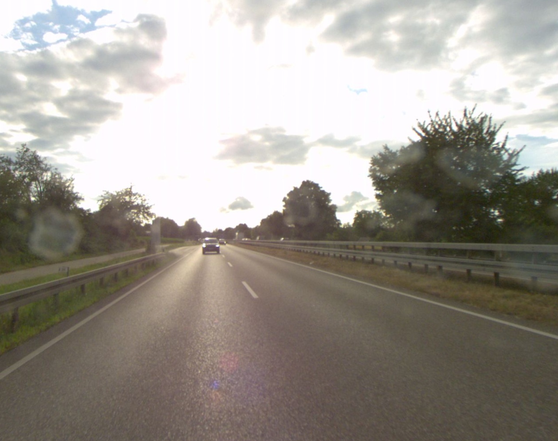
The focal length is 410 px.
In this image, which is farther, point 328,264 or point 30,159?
point 30,159

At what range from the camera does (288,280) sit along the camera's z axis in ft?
49.3

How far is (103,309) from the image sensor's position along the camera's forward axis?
9132mm

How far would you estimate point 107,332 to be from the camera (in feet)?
22.5

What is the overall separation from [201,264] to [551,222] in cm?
4552

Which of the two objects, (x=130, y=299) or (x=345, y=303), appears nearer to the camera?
(x=345, y=303)

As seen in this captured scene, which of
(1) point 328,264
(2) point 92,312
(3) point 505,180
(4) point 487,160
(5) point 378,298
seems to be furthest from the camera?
(3) point 505,180

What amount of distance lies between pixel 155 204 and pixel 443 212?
4254cm

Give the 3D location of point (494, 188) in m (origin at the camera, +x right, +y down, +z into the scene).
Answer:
(15.51, -2.24, 33.78)

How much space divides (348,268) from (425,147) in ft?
65.3

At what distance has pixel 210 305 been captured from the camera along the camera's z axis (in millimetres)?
9904

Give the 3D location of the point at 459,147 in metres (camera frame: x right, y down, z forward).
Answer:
(14.81, -6.07, 38.46)

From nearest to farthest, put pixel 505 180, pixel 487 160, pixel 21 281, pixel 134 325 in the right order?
1. pixel 134 325
2. pixel 21 281
3. pixel 487 160
4. pixel 505 180

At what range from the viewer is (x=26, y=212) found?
105ft

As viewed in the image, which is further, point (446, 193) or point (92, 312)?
point (446, 193)

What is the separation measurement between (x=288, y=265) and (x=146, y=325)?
1488 cm

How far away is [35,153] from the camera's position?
4005 cm

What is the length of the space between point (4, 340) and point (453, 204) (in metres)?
33.0

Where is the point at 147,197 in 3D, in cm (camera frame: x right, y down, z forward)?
(-2163, -369, 6328)

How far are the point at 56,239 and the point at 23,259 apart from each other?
7.72 metres

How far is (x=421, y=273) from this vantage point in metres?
17.9

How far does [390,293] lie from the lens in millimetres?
11551

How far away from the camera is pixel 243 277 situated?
54.0 feet
